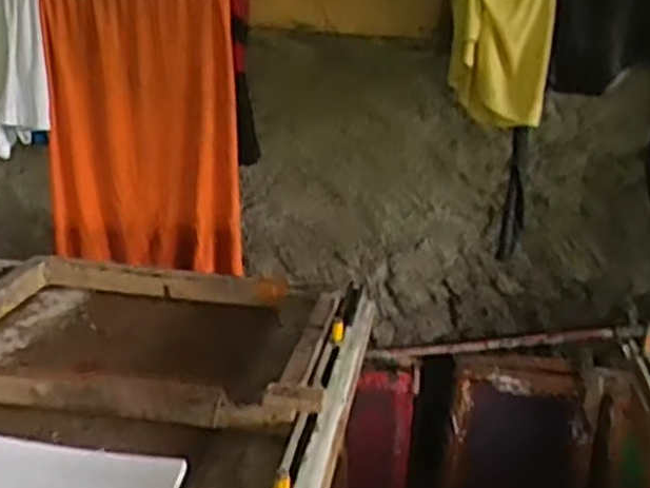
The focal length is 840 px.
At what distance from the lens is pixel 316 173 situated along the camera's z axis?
2.150 metres

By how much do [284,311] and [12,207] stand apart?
124.4 cm

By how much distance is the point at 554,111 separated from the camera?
81.29 inches

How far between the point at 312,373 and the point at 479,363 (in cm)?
124.0

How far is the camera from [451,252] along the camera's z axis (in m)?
2.142

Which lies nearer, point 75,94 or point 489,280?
point 75,94

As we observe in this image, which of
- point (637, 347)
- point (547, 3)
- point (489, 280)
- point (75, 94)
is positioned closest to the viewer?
point (637, 347)

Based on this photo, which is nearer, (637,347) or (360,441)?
(637,347)

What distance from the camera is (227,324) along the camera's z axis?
1.239m

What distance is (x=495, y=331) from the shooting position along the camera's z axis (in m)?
2.193

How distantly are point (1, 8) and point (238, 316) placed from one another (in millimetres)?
1099

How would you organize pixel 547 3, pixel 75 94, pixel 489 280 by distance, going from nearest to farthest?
pixel 547 3 < pixel 75 94 < pixel 489 280

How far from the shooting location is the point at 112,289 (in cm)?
133.3

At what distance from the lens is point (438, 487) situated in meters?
2.096

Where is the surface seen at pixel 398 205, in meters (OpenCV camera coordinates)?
(0.189, -0.099, 2.142)

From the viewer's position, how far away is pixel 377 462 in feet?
6.980

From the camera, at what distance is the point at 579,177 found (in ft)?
6.791

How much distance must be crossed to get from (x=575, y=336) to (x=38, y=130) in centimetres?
145.3

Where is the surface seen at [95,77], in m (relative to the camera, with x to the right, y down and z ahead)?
(-0.529, -0.383, 1.947)

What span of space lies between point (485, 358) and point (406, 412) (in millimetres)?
263

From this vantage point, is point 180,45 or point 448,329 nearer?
point 180,45

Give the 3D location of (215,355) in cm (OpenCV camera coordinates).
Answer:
(-15.3, 15.7, 116.8)

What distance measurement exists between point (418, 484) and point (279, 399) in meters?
1.309
